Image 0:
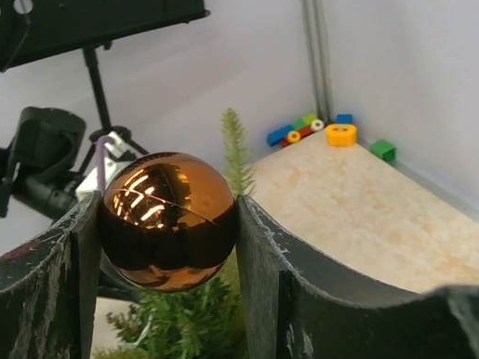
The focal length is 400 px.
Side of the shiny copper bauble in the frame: left.
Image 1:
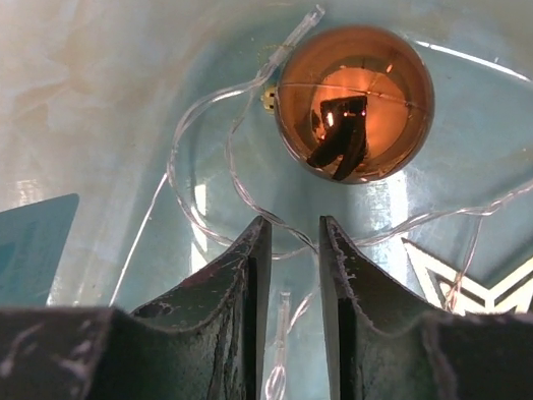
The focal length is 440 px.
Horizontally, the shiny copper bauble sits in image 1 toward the right.
